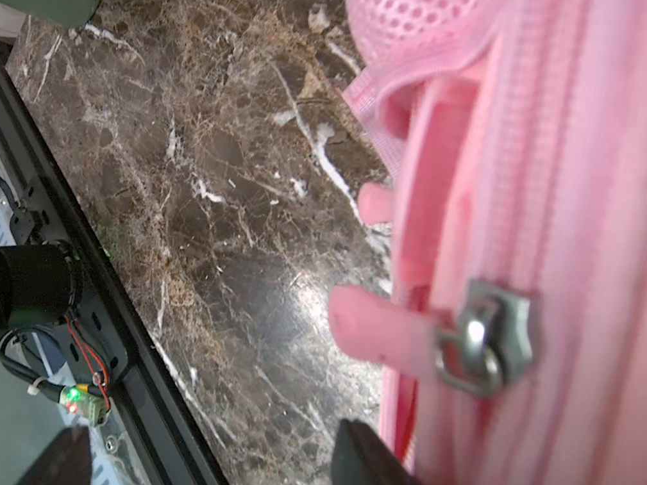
**The spot at pixel (114,139) or the spot at pixel (0,170): which one is nearer the camera?**
the spot at pixel (114,139)

**Checking: how far is the spot at pixel (127,114) from my camera right now (inches)? No need to be exact.**
12in

**How far away from the viewer does the spot at pixel (222,265) sit (inches)? No need to be exact.**
11in

**Tell me the distance between the spot at pixel (0,170) and the spot at pixel (8,255). Answer in inches. No need to be exact.**
7in

**Judging from the image, how far is the spot at pixel (114,139) from the spot at pixel (283,64) (inches)? No need to be exact.**
6in

**From where this photo was taken, how far away is the spot at pixel (283,64) (inches)? No need to be exact.**
10in

**how far away is the spot at pixel (165,35) from the camera in this shot
Answer in inches. No need to be exact.**
12in

**If I'm looking through this camera, how far away is the spot at pixel (8,255) (inches)? No need to be exact.**
11in

